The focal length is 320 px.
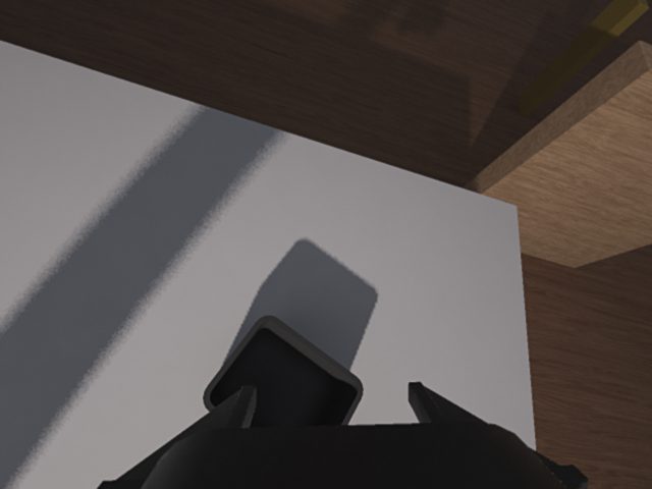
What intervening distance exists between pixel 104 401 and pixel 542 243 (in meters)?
1.852

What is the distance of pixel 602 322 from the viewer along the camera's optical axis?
1.692 m

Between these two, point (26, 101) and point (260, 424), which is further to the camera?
point (26, 101)

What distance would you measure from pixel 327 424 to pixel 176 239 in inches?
10.44

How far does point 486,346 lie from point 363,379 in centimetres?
18.2

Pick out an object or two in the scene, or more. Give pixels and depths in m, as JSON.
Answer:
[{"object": "bin", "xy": [286, 379], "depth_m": 0.350}]

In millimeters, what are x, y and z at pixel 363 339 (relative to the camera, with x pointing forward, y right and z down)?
(390, 46, 117)

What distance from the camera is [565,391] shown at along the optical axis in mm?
1489

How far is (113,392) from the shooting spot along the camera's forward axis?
0.311 m

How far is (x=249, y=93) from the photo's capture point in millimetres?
1674

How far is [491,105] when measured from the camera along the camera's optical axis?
2137mm

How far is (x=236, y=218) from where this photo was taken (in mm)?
407

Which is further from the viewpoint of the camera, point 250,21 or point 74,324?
point 250,21

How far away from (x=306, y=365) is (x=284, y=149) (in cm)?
29.7

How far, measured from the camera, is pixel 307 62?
6.104 feet

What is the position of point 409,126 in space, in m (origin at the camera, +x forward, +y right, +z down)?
(1.873, 0.489, -0.692)

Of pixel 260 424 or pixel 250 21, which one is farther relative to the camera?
pixel 250 21

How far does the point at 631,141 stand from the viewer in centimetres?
98.0
